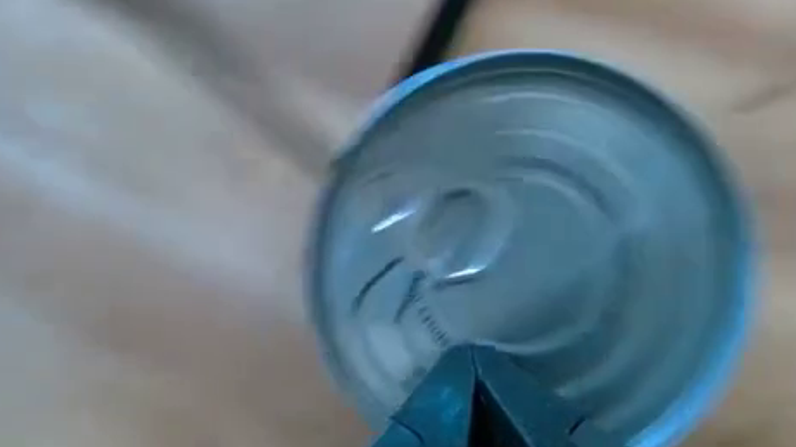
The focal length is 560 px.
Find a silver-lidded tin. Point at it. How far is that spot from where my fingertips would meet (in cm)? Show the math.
Where the fingertips would meet: at (477, 372), depth ~ 10.9 cm
Silver-lidded tin: at (534, 225), depth ~ 11.9 cm
Forward = object depth - fingertip depth = 11.9 - 10.9 = 1.0 cm
Right of the fingertips ~ 1.3 cm
Down from the fingertips ~ -3.0 cm
Straight-line distance = sqrt(forward**2 + right**2 + down**2) = sqrt(1.0**2 + 1.3**2 + (-3.0)**2) = 3.4 cm
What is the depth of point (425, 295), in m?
0.124
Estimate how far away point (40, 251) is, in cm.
14.9
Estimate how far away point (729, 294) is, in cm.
11.4
